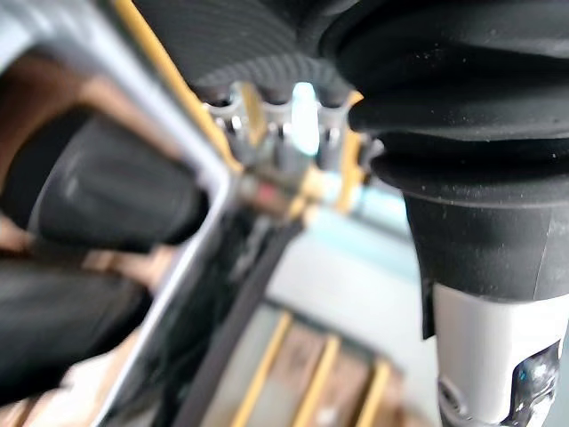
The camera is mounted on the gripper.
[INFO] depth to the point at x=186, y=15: 0.072 m
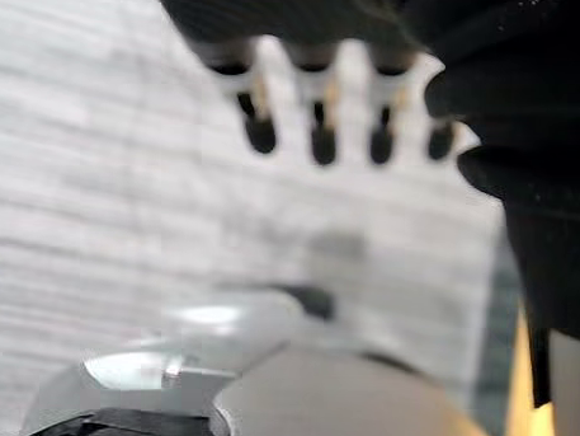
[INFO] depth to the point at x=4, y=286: 0.537 m
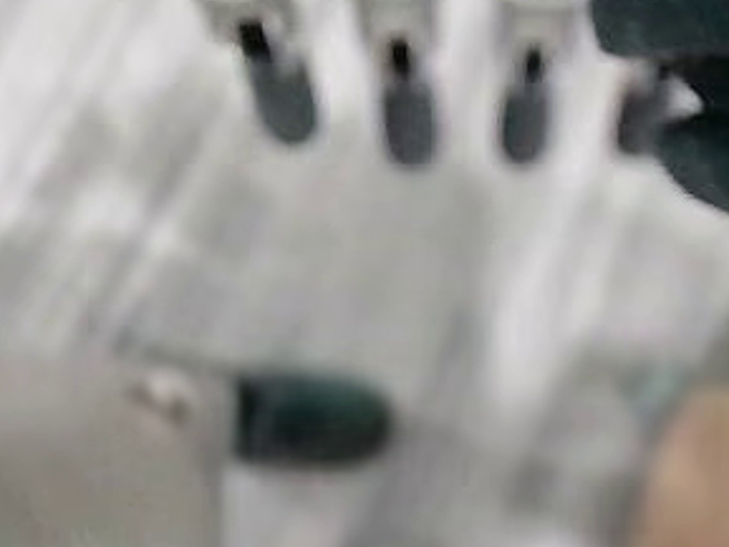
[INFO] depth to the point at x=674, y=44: 0.062 m
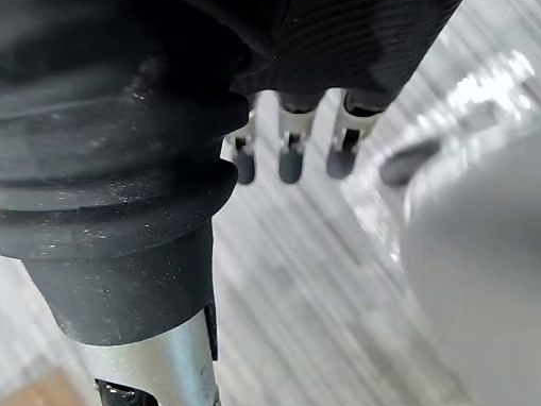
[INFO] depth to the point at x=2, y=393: 0.947 m
